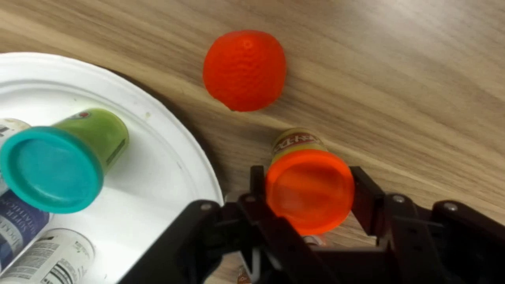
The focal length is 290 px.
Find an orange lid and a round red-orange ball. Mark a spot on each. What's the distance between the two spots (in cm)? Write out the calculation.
Orange lid: at (309, 182), depth ≈ 15.5 cm
Round red-orange ball: at (244, 64), depth ≈ 13.8 cm
Offset across the image ≈ 6.8 cm
Depth offset = 15.5 − 13.8 = 1.7 cm
Total distance = √(offset across the image² + depth offset²) = √(6.8² + 1.7²) = 7.0 cm
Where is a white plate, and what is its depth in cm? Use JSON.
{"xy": [160, 176], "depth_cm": 21.5}
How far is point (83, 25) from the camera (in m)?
0.174
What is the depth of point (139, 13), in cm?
17.1
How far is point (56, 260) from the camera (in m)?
0.210
